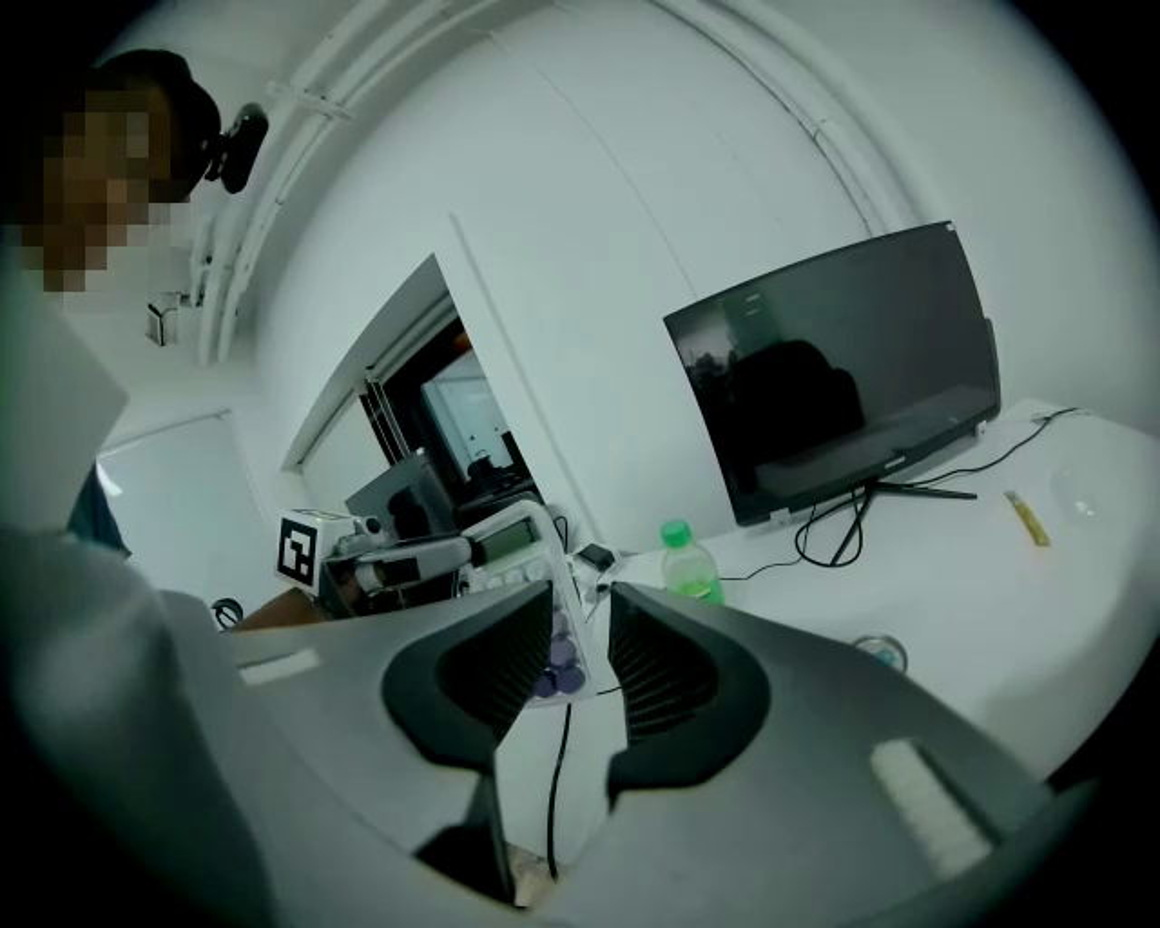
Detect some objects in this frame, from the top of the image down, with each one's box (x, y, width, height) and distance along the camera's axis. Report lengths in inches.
black computer monitor: [346, 450, 113, 90], 25.6 in
green plastic bottle: [662, 520, 61, 84], 10.3 in

